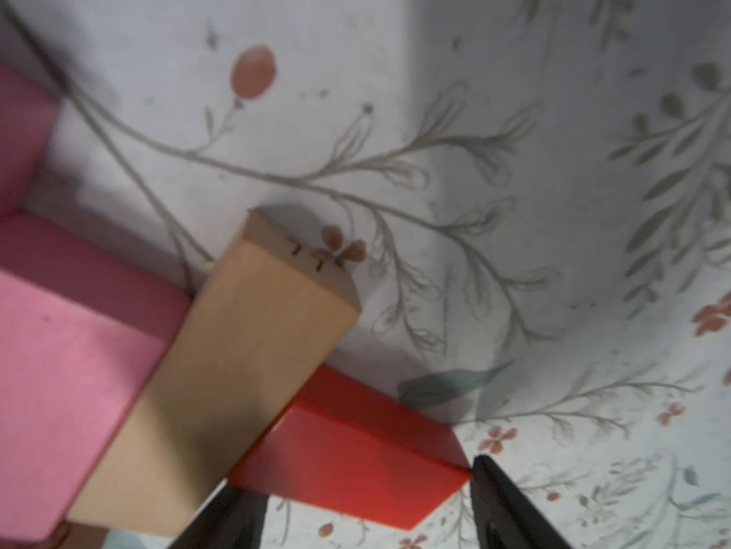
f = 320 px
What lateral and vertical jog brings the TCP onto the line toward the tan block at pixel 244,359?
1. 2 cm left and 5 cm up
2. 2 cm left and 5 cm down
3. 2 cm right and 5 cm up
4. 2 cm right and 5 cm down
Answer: 1. 2 cm left and 5 cm up
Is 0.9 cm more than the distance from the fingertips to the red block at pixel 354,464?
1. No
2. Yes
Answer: 1. No
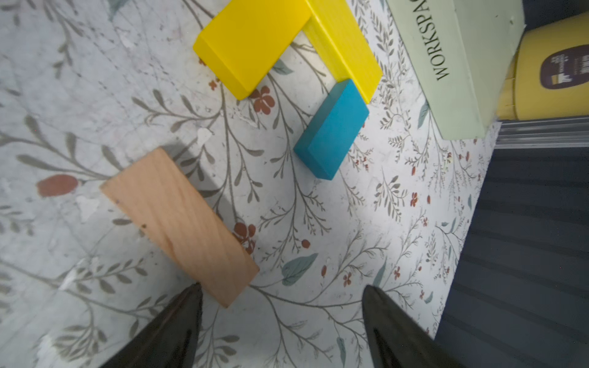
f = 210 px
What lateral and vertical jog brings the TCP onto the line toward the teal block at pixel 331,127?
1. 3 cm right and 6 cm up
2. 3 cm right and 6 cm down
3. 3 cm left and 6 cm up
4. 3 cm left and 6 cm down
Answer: 1. 3 cm right and 6 cm up
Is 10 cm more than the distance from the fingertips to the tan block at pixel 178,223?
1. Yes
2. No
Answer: 1. Yes
